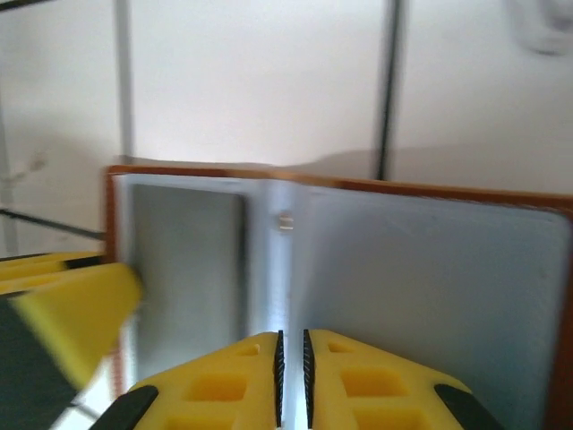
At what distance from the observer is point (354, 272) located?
91 millimetres

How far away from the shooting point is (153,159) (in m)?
0.13

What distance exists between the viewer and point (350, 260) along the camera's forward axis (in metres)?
0.09

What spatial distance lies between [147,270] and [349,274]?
8.2 cm

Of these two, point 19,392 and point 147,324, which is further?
point 147,324

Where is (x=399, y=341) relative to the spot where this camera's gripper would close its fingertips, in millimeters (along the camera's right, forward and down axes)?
(26, -5, -4)

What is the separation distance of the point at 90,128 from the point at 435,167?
5.35 inches

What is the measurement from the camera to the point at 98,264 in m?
0.14

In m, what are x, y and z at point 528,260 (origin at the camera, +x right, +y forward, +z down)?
(0.051, 0.074, 0.009)

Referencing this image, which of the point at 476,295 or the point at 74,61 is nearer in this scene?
the point at 476,295

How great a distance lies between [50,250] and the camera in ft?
0.58

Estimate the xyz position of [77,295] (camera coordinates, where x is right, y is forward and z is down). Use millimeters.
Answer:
(-66, 111, 24)

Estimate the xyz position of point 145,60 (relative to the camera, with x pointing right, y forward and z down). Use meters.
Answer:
(-0.051, 0.127, -0.057)

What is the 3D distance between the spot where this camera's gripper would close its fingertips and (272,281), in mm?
22

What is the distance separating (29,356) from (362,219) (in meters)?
0.10

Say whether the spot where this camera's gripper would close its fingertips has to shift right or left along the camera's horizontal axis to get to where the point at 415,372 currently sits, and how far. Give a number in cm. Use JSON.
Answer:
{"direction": "right", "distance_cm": 2.3}

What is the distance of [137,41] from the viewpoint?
0.13 metres

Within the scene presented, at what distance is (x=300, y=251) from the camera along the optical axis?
0.328 feet

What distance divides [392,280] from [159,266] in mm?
86

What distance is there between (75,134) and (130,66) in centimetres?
4.5

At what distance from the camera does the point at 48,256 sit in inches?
5.91

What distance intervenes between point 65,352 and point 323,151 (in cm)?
9.6

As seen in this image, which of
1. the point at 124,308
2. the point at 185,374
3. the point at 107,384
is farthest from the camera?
the point at 107,384

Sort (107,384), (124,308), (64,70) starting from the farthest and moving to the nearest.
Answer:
(107,384), (64,70), (124,308)

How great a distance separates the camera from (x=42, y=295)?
0.331 feet

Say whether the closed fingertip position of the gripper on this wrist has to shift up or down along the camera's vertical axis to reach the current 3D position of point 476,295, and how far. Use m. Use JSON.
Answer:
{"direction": "up", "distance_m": 0.017}

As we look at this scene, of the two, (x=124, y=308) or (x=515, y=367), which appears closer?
(x=515, y=367)
